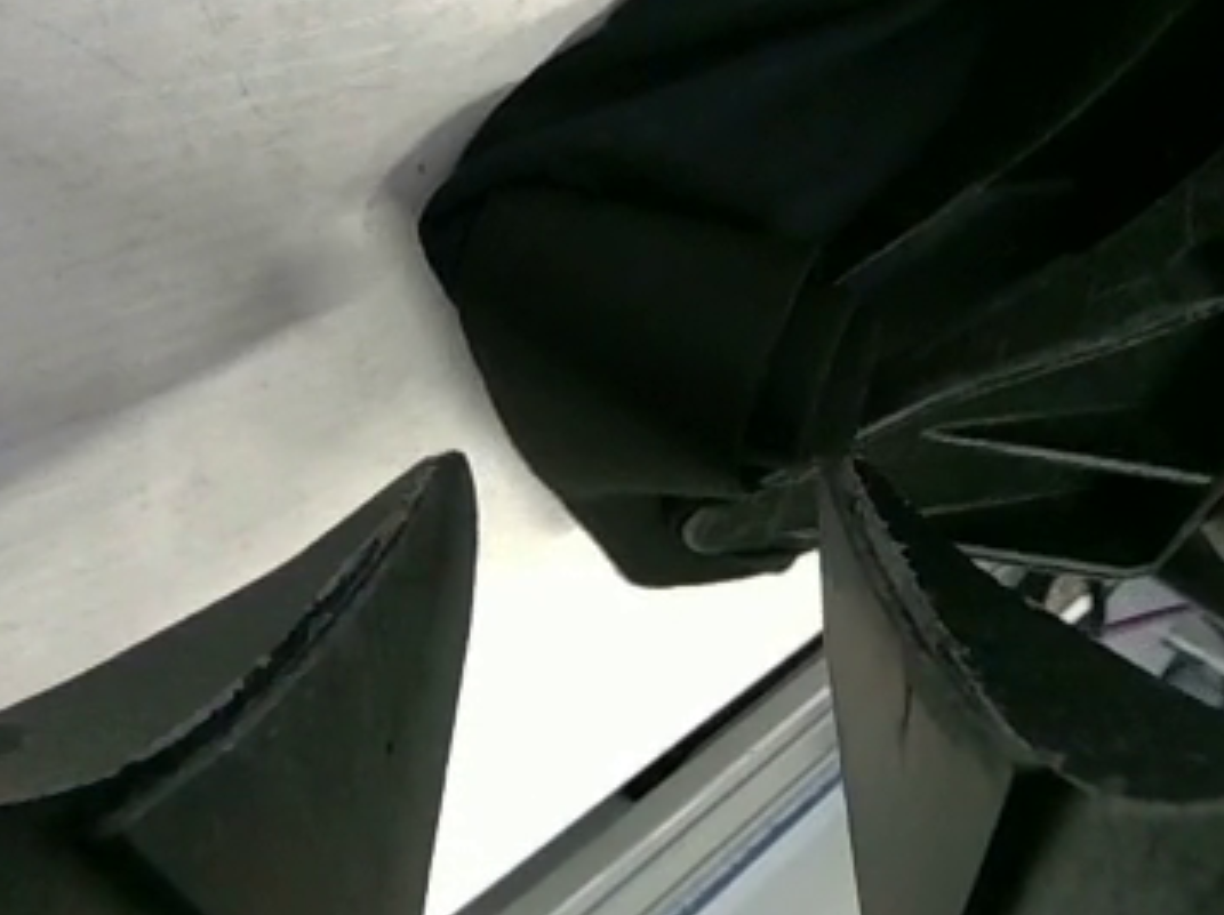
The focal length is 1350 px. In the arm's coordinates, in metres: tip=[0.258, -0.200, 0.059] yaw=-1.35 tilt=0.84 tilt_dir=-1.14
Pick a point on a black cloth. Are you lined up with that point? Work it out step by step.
Black cloth: pixel (639, 234)
Where the gripper would land if lowered straight down: (388, 290)
Error right in the image ≈ 0.024 m
Error up in the image ≈ 0.007 m
Image right, in the arm's axes = (cos(yaw), sin(yaw)) = (cos(-1.35), sin(-1.35)) = (0.219, -0.976)
Image up, in the arm's axes = (-sin(yaw), cos(yaw)) = (0.976, 0.219)
Move = error right × image right + error up × image up = 0.024 × (0.219, -0.976) + 0.007 × (0.976, 0.219) = (0.012, -0.022) m
New position = tip + move = (0.258, -0.200) + (0.012, -0.022) = (0.270, -0.222) m
Length of the move = √(0.012² + (-0.022)²) = 0.025 m
Lined up (within 0.02 m)? 0.025 ≥ 0.02, so no
